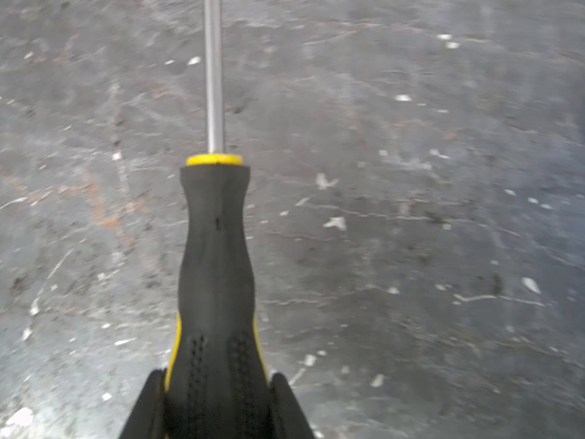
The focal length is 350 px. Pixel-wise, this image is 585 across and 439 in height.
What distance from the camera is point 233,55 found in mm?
219

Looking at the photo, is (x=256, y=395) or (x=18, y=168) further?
(x=18, y=168)

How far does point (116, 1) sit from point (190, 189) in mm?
208

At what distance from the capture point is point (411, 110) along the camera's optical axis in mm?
235

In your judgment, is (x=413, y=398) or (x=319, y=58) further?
(x=319, y=58)

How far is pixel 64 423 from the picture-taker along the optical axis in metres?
0.171

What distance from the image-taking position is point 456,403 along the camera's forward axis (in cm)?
21.1

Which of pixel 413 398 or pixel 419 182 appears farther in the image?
pixel 419 182

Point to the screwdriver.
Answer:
(214,255)

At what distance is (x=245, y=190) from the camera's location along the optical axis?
0.087 m

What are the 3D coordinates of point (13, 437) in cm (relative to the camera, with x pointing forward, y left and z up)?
(16.6, 14.4, -10.6)

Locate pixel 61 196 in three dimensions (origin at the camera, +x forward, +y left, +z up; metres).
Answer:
(0.186, 0.138, 0.012)

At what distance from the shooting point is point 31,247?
0.588 ft

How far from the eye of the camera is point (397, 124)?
23.2cm

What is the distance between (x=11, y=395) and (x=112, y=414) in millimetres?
55

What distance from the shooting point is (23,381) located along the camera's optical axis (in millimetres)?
170

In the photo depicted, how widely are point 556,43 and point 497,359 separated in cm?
19.6

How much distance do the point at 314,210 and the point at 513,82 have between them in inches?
6.11
